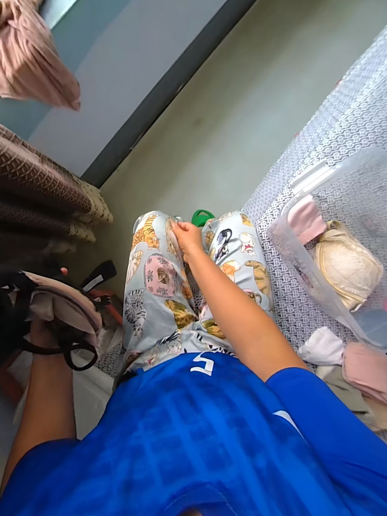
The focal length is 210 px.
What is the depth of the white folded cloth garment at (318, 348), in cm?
54.6
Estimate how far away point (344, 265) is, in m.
0.467
